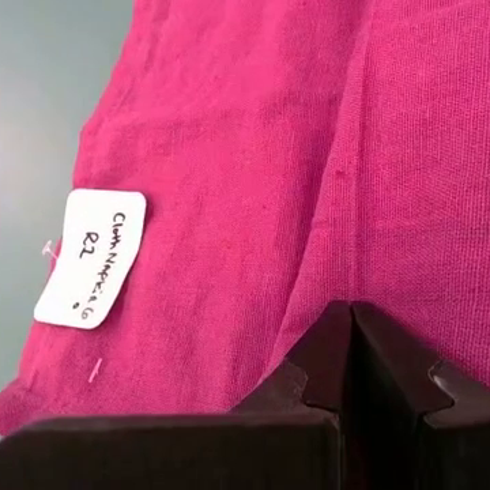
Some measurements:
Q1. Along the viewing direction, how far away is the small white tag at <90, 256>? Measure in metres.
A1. 0.162m

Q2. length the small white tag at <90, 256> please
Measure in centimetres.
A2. 5.1cm

